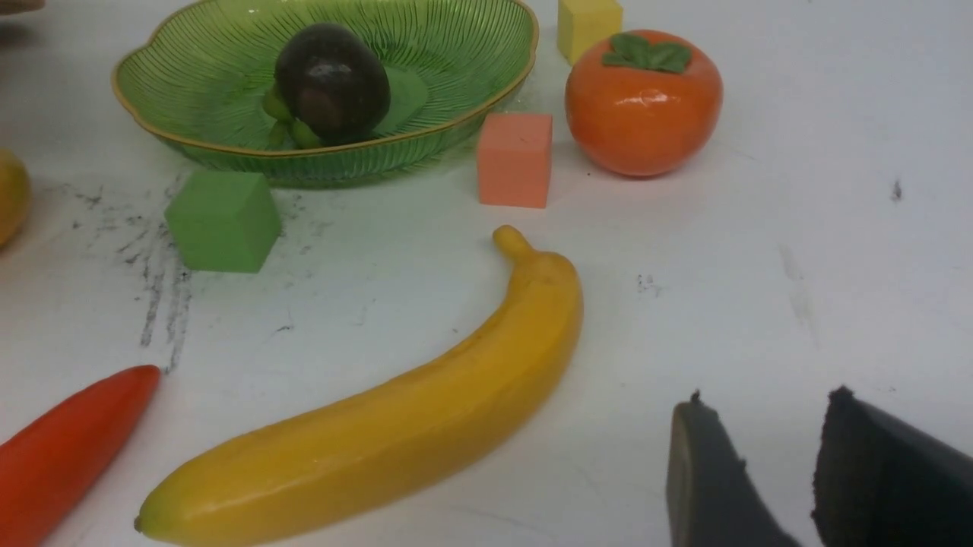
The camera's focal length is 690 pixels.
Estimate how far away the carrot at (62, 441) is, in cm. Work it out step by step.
Actual size ≈ 2.9 cm
Edges: (37, 419), (99, 475)
Apparent size = sqrt((99 - 37)^2 + (475 - 419)^2) = 84 px
Depth = focal length * actual size / apparent size = 690 * 2.9 / 84 = 23.8 cm
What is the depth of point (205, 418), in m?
0.269
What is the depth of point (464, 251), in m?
0.333
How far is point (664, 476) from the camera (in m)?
0.240
